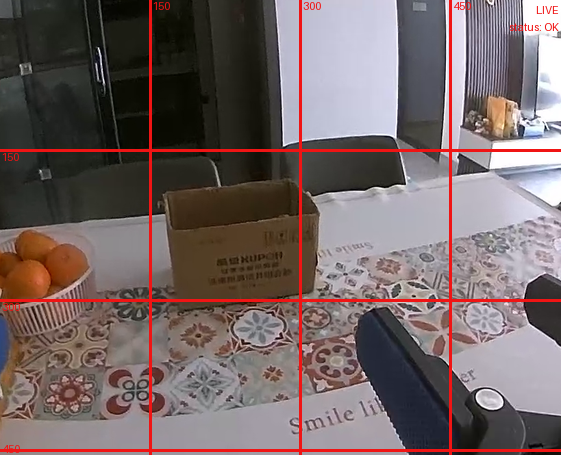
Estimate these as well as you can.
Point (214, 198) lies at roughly 0.75 metres from the camera.
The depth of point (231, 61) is 1.86 metres.
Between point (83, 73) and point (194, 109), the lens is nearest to point (83, 73).
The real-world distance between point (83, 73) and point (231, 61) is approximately 0.69 metres.
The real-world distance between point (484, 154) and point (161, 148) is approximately 2.24 metres.
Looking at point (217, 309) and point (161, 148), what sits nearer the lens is point (217, 309).
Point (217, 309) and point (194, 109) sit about 1.49 metres from each other.
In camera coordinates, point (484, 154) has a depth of 2.78 metres.
